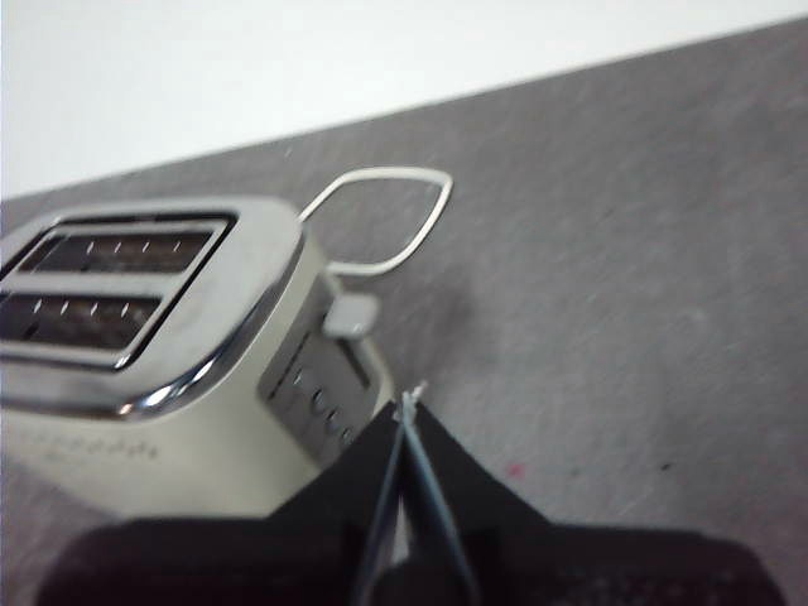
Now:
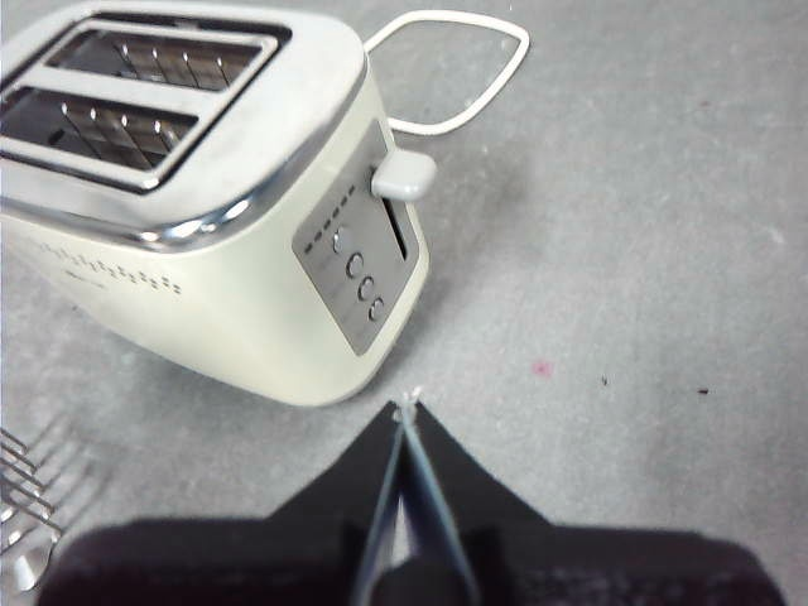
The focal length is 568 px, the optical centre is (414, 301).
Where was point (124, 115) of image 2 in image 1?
[93, 304]
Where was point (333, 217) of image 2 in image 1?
[293, 362]
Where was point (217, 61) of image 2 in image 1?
[175, 244]
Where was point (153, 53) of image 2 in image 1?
[116, 247]
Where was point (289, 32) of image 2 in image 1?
[236, 215]
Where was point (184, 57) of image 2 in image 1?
[144, 248]
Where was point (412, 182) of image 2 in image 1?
[360, 321]
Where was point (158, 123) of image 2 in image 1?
[125, 306]
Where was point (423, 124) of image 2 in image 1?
[371, 264]
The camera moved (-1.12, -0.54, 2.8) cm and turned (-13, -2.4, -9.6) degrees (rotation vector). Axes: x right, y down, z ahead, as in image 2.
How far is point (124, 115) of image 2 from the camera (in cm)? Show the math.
Match in image 1: (93, 304)
Lens distortion: small
With the camera's turn undone = (93, 304) rotated by (13, 2.4, 9.6) degrees = (128, 122)
Disparity in y = 122 - 115 = 7 px, too small to triangulate
Estimated depth ≈ 28.5 cm
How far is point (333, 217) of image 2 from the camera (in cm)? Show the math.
Match in image 1: (293, 362)
Lens distortion: small
With the camera's turn undone = (293, 362) rotated by (13, 2.4, 9.6) degrees = (319, 214)
Disparity in x = 319 - 333 = -14 px
Pixels from centre = 319 - 414 = -95 px
Depth = (focal length × move right - pixels from centre × move ahead) / disparity = (568 × (-1.12) - (-95) × 2.8) / (-14) = (-636.16 - (-266)) / (-14) = -370.16 / (-14) = 26.4 cm
